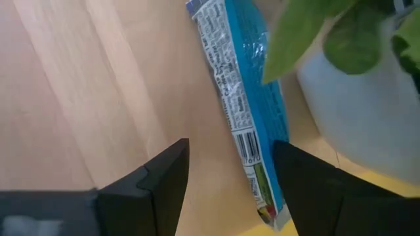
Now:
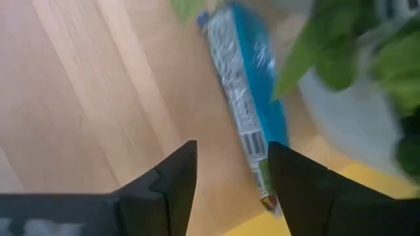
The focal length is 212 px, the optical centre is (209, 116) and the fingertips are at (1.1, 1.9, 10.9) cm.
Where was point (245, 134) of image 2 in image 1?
[238, 134]
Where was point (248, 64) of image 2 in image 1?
[241, 53]
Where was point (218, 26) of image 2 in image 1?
[209, 12]
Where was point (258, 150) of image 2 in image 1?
[254, 152]
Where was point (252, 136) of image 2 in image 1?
[247, 137]
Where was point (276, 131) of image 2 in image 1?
[273, 130]
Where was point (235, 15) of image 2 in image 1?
[227, 0]
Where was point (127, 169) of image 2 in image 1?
[109, 177]
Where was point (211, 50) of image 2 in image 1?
[202, 41]
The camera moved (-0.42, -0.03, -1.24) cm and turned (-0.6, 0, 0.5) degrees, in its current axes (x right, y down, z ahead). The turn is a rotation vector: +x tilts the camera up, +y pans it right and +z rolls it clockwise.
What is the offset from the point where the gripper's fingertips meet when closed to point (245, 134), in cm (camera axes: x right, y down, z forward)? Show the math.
In image 1: (238, 134)
Lens distortion: small
Corrected for the turn = (238, 134) rotated by (0.6, 0, -0.5) degrees = (238, 132)
Shift in x = 238 - 245 = -7 px, too small to triangulate
Estimated depth ~ 12.7 cm
Right of the camera = (x - centre x) * depth / focal length = (245 - 209) * 12.7 / 212 = 2.2 cm
Down from the camera = (y - centre y) * depth / focal length = (134 - 116) * 12.7 / 212 = 1.1 cm
From the fingertips = (right, down, depth) - fingertips = (2.2, 1.1, 12.7) - (1.1, 1.9, 10.9) = (1.1, -0.8, 1.8) cm
Between the fingers? no
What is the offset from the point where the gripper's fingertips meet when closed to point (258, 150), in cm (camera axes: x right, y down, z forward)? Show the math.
In image 1: (254, 152)
Lens distortion: small
Corrected for the turn = (254, 152) rotated by (0.6, 0, -0.5) degrees = (254, 149)
Shift in x = 254 - 258 = -4 px, too small to triangulate
Estimated depth ~ 12.5 cm
Right of the camera = (x - centre x) * depth / focal length = (258 - 209) * 12.5 / 212 = 2.9 cm
Down from the camera = (y - centre y) * depth / focal length = (150 - 116) * 12.5 / 212 = 2.0 cm
From the fingertips = (right, down, depth) - fingertips = (2.9, 2.0, 12.5) - (1.1, 1.9, 10.9) = (1.8, 0.1, 1.6) cm
Between the fingers? maybe
